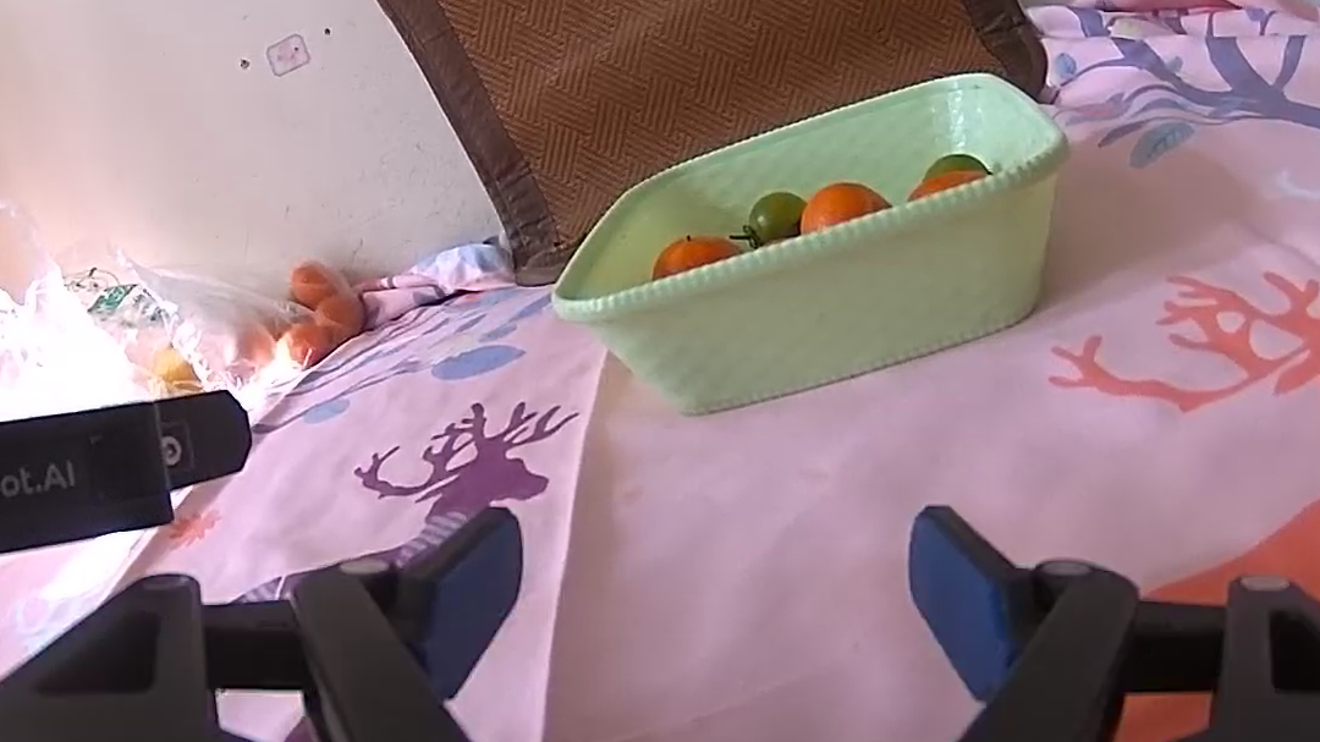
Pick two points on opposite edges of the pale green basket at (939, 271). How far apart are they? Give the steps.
Actual span: about 14.3 cm
Opposite edges: (582, 324), (1055, 178)
Span in pixels = sqrt((1055 - 582)^2 + (324 - 178)^2) = 495 px
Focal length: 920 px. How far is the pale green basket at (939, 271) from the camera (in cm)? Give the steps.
Distance from the camera = focal length * actual span / span in pixels = 920 * 14.3 / 495 = 26.6 cm
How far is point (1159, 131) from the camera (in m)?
0.364
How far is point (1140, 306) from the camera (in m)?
0.246
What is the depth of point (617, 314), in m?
0.265
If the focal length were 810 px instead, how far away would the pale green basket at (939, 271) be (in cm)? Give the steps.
Distance from the camera = focal length * actual span / span in pixels = 810 * 14.3 / 495 = 23.4 cm
